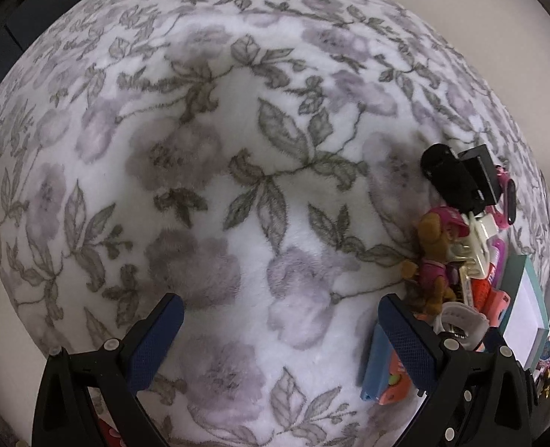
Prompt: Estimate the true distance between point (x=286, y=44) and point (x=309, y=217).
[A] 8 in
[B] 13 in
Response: A

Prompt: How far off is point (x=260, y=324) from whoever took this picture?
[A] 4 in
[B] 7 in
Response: B

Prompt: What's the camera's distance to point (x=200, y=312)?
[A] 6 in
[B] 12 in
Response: A

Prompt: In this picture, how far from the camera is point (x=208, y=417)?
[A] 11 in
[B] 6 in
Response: B

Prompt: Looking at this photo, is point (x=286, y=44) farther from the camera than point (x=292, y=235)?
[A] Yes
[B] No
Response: A

